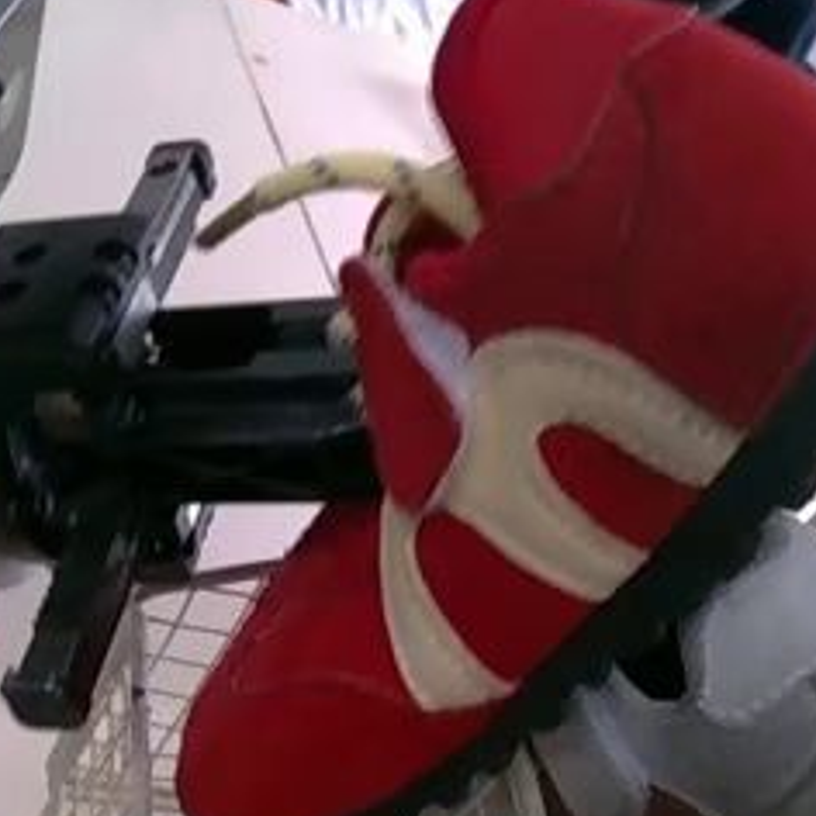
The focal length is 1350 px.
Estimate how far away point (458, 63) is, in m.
0.14
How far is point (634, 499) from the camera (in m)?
0.14
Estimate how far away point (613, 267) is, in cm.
13.6
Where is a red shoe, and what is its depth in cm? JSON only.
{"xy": [610, 378], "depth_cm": 14.0}
